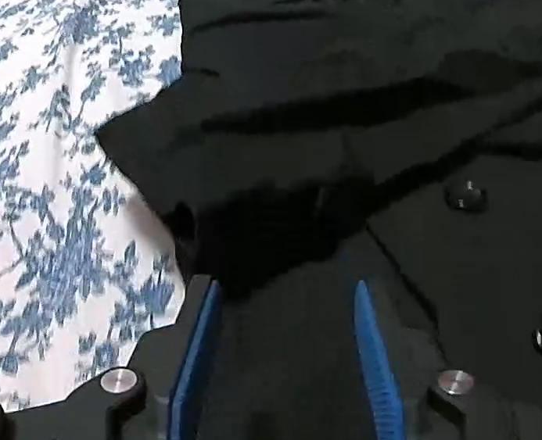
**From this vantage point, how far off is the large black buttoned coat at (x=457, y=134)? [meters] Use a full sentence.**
Relative to the camera, the large black buttoned coat at (x=457, y=134) sits at a depth of 0.271 m.

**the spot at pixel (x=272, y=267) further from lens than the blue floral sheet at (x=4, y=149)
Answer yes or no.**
no

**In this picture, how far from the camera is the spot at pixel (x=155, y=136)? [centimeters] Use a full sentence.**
The camera is separated from the spot at pixel (x=155, y=136) by 24.1 cm.

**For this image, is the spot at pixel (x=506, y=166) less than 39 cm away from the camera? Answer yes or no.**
yes

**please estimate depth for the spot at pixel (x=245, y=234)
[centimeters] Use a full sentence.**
The camera sees the spot at pixel (x=245, y=234) at a depth of 22.2 cm.

